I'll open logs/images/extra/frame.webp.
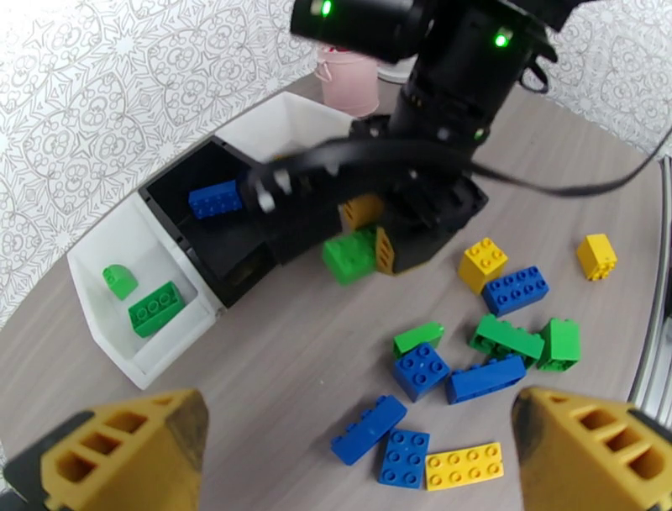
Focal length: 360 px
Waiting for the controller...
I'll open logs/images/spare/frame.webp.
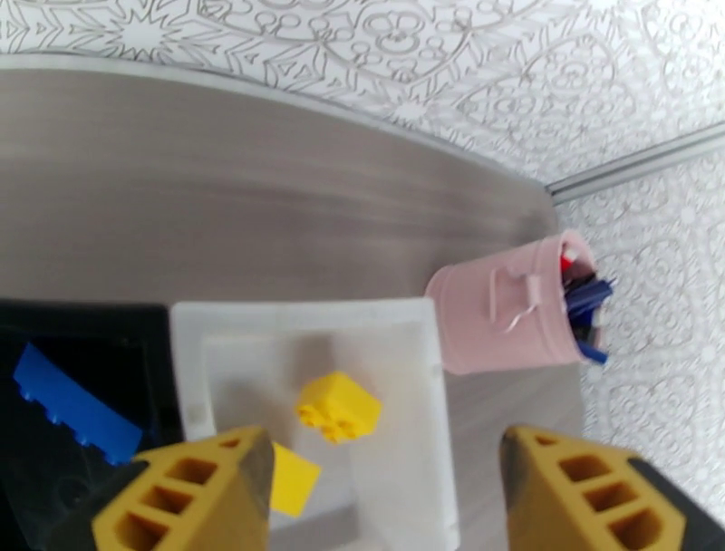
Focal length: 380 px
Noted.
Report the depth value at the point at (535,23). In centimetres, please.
21.7 centimetres
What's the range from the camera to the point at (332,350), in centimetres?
22.3 centimetres
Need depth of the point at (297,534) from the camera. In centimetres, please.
17.7 centimetres
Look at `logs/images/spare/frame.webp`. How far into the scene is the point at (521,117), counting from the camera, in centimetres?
35.8 centimetres
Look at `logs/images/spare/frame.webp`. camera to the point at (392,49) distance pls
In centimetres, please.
24.4 centimetres
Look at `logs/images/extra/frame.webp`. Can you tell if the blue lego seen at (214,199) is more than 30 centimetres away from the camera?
yes
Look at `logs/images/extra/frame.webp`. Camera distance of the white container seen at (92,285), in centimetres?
30.7 centimetres
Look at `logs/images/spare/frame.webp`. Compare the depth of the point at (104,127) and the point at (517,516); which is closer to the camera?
the point at (517,516)
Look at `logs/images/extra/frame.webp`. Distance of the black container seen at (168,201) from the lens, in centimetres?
38.3 centimetres
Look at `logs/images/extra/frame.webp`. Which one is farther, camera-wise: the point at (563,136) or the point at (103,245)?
the point at (563,136)
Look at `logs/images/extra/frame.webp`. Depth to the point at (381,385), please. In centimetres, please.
28.6 centimetres
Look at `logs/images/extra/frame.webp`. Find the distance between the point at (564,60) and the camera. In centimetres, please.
53.0 centimetres
